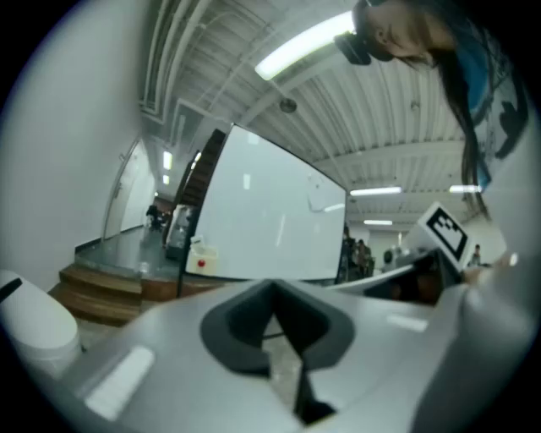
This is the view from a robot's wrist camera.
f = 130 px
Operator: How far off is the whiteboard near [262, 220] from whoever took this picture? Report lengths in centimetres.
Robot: 73.5 cm
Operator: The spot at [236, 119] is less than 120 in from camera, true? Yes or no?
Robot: yes
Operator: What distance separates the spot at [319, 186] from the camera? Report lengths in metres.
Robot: 1.005 m
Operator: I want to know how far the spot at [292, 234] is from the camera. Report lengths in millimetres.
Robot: 835 mm
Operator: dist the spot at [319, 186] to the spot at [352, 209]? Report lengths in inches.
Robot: 157.5 in
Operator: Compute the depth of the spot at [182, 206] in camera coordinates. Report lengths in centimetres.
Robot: 222.2 cm
